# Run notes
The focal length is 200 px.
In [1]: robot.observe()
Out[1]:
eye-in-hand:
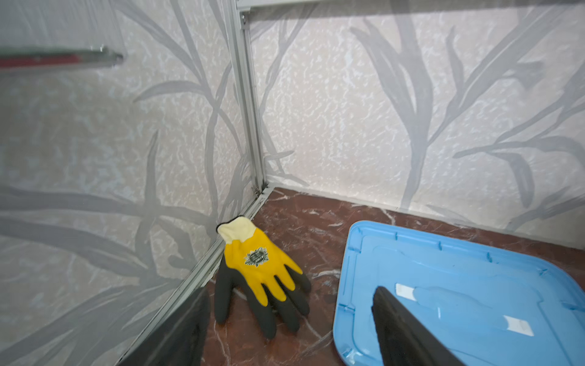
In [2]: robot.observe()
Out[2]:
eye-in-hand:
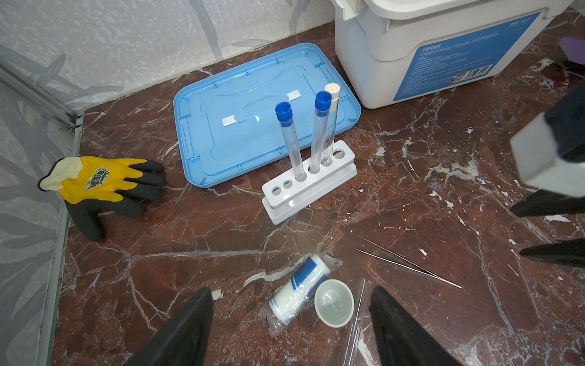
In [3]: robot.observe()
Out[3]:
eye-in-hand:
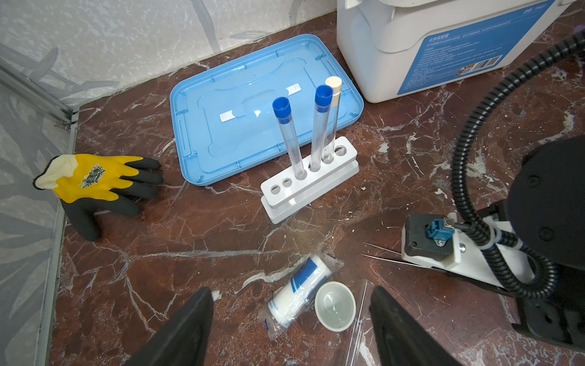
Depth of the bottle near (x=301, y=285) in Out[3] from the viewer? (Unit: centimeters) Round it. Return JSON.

{"answer_cm": 25}

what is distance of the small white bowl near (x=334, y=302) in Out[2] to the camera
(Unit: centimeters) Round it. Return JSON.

{"answer_cm": 24}

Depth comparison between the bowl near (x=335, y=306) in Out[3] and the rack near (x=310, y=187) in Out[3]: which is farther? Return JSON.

{"answer": "rack"}

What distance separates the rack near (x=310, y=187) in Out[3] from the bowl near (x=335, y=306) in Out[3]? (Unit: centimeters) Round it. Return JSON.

{"answer_cm": 14}

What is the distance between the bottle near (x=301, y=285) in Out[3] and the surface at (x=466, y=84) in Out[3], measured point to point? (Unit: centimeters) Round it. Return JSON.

{"answer_cm": 44}

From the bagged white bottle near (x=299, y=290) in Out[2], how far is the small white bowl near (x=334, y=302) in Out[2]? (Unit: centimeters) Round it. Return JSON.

{"answer_cm": 4}

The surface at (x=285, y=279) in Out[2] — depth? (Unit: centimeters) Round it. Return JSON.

{"answer_cm": 29}

